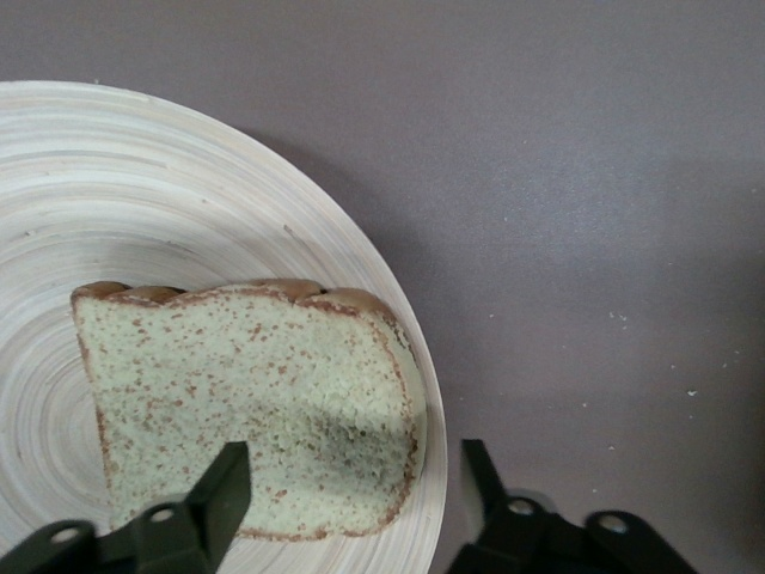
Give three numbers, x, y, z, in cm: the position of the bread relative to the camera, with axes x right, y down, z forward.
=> -3.5, 3.1, 18.0
